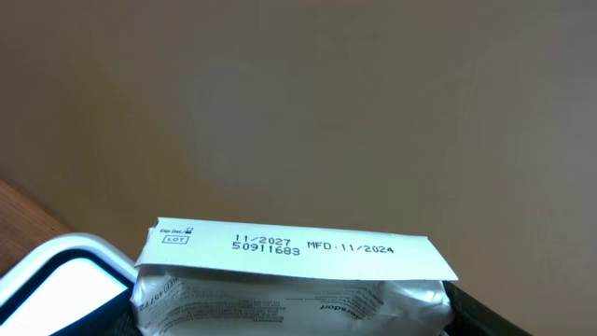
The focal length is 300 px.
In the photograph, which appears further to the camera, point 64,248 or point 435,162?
point 435,162

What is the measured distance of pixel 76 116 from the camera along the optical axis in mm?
203

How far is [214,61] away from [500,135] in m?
0.20

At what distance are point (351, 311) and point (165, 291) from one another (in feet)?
0.15

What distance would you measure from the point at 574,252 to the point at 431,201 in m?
0.15

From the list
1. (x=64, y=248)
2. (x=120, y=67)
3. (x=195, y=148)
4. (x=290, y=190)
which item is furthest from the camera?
(x=290, y=190)

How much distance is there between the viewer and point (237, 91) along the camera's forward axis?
0.650 ft

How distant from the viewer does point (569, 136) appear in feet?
0.71

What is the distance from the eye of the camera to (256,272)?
68 mm

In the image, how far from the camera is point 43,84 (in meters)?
0.19

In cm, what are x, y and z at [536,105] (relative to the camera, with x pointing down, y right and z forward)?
(-4.2, 16.4, 20.4)

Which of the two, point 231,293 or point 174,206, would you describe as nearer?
point 231,293

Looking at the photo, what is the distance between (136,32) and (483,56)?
213 mm

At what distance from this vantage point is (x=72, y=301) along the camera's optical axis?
0.509 feet

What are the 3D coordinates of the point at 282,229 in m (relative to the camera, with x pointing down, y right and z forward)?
(0.017, -0.004, 0.081)

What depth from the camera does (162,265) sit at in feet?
0.22

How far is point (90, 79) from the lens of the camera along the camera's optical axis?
0.629 ft

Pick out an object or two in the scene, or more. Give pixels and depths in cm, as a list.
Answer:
- white barcode scanner (61, 279): 15.4 cm
- white crinkled packet (289, 270): 7.0 cm
